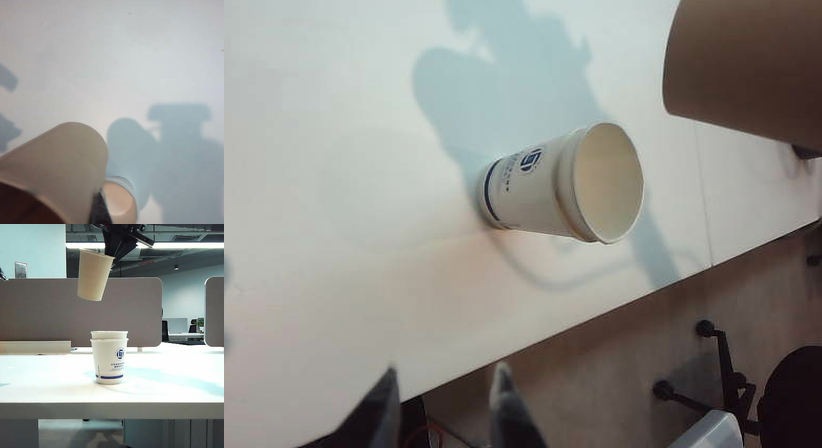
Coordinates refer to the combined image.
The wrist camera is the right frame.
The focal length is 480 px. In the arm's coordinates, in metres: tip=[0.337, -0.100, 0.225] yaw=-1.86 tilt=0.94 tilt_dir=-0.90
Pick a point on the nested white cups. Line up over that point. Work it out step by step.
Nested white cups: pixel (564, 196)
Going straight down, the gripper lands at: (235, 331)
Error right in the picture ≈ 0.147 m
Error up in the picture ≈ 0.079 m
Picture right, in the arm's axes = (cos(yaw), sin(yaw)) = (cos(-1.86), sin(-1.86)) = (-0.285, -0.958)
Picture up, in the arm's axes = (-sin(yaw), cos(yaw)) = (0.958, -0.285)
Move = error right · picture right + error up · picture up = 0.147 · (-0.285, -0.958) + 0.079 · (0.958, -0.285) = (0.034, -0.163) m
Goal = tip + move = (0.337, -0.100) + (0.034, -0.163) = (0.371, -0.263) m
Distance to move = √(0.034² + (-0.163)²) = 0.167 m
Lined up to begin with (within 0.02 m)? 0.167 ≥ 0.02, so no
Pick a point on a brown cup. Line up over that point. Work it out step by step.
Brown cup: pixel (748, 59)
Going straight down, the gripper lands at: (235, 331)
Error right in the picture ≈ 0.108 m
Error up in the picture ≈ 0.102 m
Picture right, in the arm's axes = (cos(yaw), sin(yaw)) = (cos(-1.86), sin(-1.86)) = (-0.285, -0.958)
Picture up, in the arm's axes = (-sin(yaw), cos(yaw)) = (0.958, -0.285)
Move = error right · picture right + error up · picture up = 0.108 · (-0.285, -0.958) + 0.102 · (0.958, -0.285) = (0.067, -0.133) m
Goal = tip + move = (0.337, -0.100) + (0.067, -0.133) = (0.404, -0.233) m
Distance to move = √(0.067² + (-0.133)²) = 0.149 m
Lined up to begin with (within 0.02 m)? 0.149 ≥ 0.02, so no
